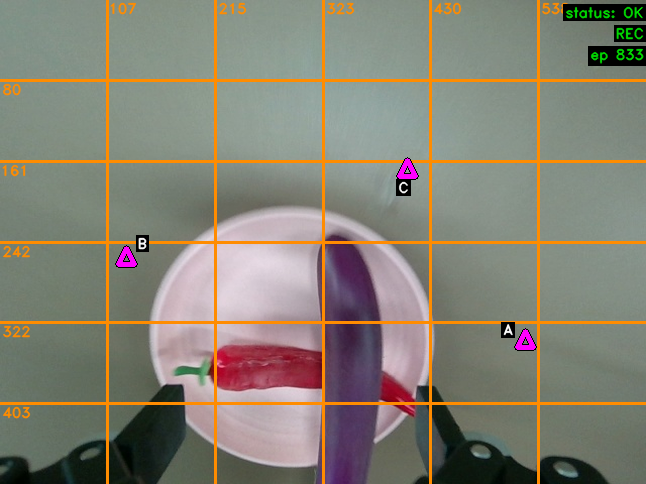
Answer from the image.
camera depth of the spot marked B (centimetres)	28.8
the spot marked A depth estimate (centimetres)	30.8
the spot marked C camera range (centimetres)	27.4
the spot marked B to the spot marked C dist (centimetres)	21.4
